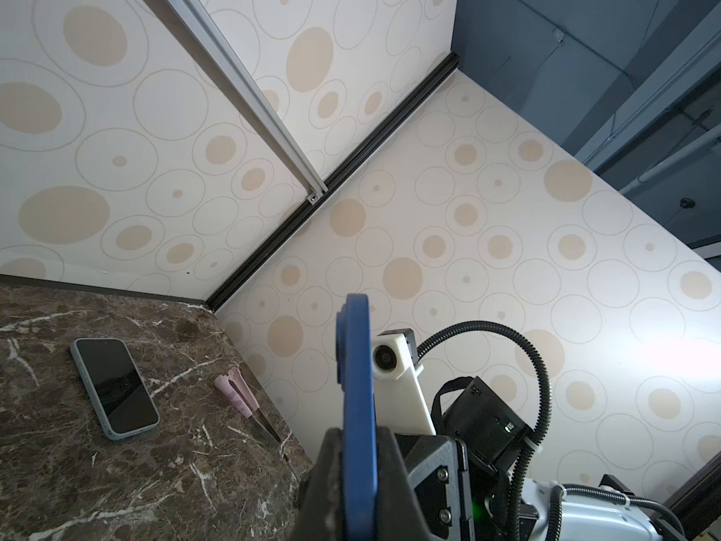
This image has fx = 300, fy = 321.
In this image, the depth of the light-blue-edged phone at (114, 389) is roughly 16 in.
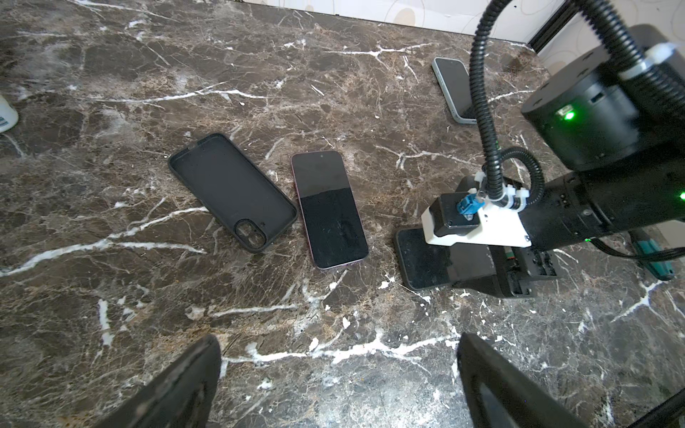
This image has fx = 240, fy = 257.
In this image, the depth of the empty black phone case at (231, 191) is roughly 11 in.
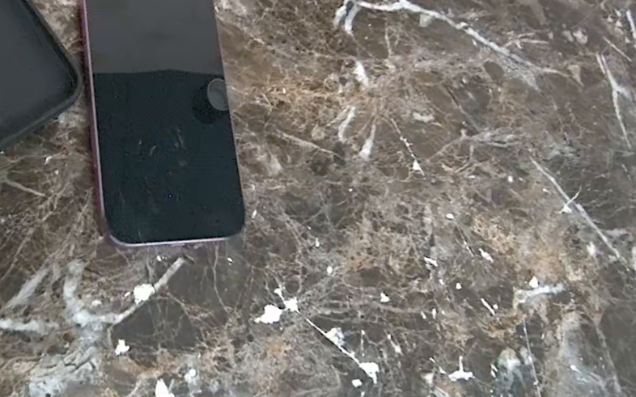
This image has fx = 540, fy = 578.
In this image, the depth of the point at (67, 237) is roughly 8 in.
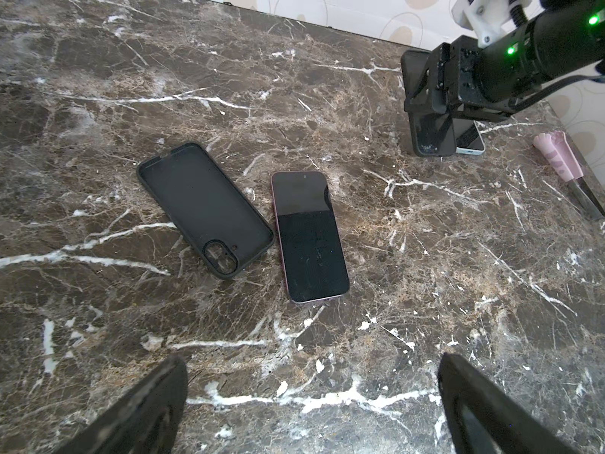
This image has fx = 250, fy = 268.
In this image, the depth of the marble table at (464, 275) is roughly 13 in.
